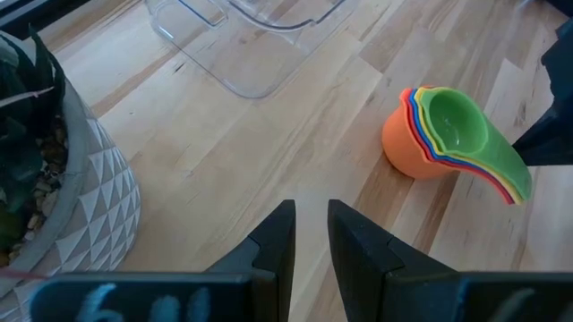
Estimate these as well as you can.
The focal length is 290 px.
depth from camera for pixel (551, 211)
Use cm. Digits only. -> 33.9
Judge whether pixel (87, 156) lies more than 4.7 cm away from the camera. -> Yes.
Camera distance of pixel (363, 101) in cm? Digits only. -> 32.3
